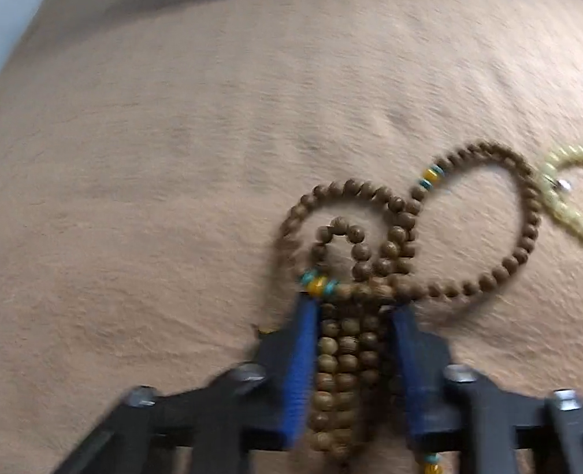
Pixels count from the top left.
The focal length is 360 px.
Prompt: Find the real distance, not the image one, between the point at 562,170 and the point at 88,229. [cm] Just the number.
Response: 22.5

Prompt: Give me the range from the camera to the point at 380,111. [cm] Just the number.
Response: 15.3

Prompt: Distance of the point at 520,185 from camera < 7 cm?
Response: nope

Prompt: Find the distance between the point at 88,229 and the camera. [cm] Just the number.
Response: 15.0

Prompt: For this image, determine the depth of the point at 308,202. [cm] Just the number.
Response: 13.8

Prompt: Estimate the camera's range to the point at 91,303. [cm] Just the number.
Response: 13.5

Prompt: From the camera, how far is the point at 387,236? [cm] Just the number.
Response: 12.7

